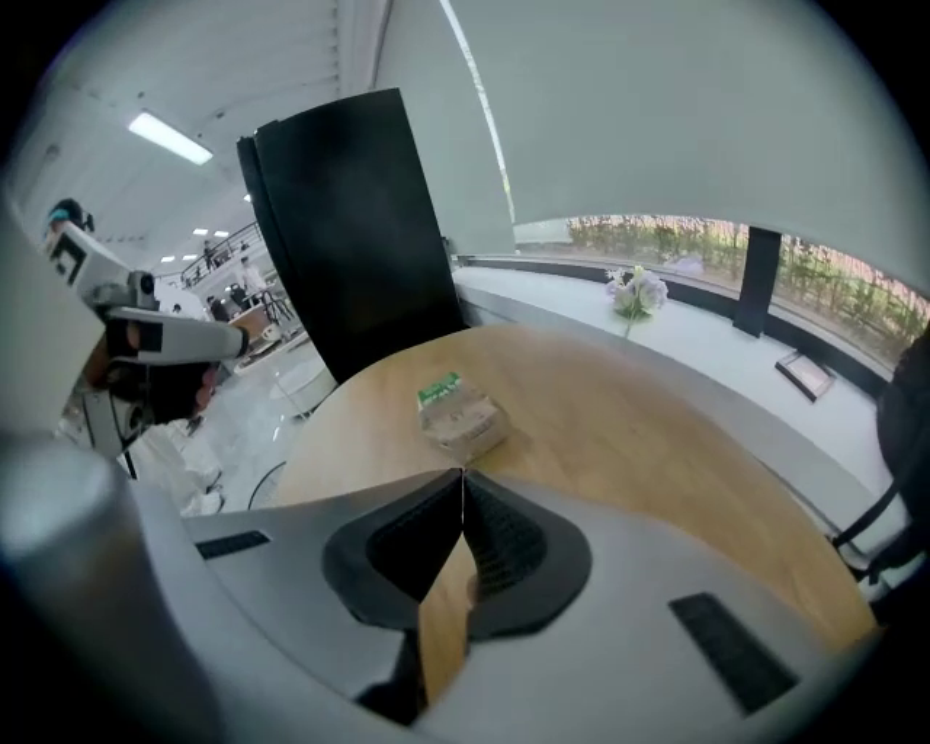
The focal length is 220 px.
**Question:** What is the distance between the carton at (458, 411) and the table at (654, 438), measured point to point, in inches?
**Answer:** Approximately 7.7 inches.

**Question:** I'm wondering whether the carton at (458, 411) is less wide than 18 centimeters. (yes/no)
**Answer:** Yes.

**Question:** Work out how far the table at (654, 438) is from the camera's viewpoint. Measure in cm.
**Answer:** Approximately 16.3 centimeters.

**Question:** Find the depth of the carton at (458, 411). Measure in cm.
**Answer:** Approximately 22.7 centimeters.

